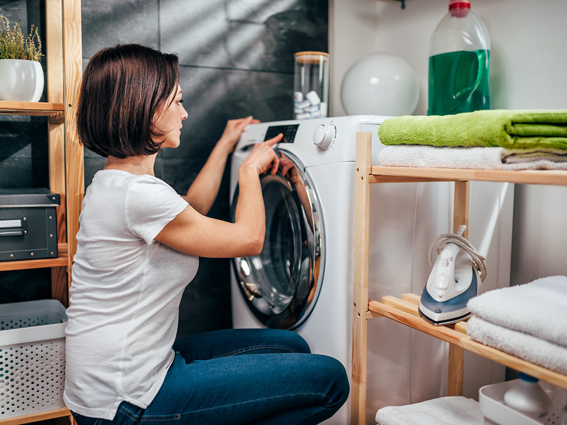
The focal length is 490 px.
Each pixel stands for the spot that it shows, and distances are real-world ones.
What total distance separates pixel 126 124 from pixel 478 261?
2.86 feet

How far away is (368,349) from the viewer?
1.39 meters

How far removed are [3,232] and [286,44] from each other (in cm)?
133

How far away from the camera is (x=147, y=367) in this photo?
1.09 meters

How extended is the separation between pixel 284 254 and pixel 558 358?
39.1 inches

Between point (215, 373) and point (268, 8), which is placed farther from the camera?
point (268, 8)

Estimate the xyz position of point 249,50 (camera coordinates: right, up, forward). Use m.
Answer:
(-0.14, 0.67, 2.02)

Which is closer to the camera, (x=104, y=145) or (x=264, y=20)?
(x=104, y=145)

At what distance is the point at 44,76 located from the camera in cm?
167

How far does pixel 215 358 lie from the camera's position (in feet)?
4.11

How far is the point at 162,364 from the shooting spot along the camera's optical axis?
1133 millimetres

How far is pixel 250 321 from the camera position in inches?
71.0

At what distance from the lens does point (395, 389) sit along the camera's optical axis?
145 centimetres

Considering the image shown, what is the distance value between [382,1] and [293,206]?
1.23 meters

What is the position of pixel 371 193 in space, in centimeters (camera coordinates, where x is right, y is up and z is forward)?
(25, 5, 137)

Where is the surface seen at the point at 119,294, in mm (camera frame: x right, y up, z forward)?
(-364, -182, 1079)

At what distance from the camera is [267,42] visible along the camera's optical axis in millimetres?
2056

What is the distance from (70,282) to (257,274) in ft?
2.09

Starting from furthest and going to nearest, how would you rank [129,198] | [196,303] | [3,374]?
[196,303] → [3,374] → [129,198]

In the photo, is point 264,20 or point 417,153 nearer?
point 417,153

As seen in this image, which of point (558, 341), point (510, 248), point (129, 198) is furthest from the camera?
point (510, 248)

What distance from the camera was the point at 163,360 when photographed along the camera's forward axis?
1.13m

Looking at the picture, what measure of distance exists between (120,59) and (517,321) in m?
1.00
